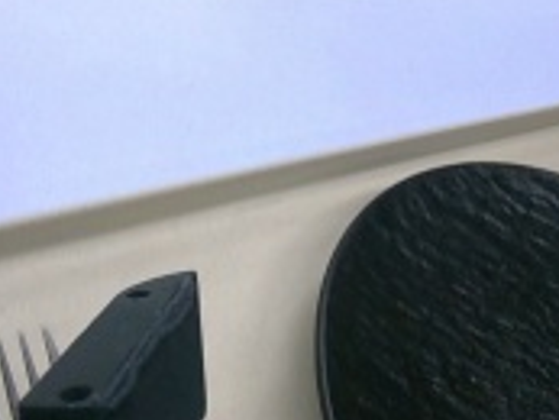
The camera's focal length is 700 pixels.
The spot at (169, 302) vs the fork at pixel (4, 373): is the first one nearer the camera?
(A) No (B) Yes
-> B
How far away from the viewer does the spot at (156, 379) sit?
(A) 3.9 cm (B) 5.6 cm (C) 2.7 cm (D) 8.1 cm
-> D
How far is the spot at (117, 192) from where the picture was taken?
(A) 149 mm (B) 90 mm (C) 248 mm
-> C
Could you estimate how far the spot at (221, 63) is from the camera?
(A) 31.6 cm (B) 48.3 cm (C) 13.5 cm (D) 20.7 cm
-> A
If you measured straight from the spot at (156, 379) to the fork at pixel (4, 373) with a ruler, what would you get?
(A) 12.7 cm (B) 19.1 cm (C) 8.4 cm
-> A
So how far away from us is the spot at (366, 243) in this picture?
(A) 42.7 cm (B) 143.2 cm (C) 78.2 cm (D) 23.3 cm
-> D
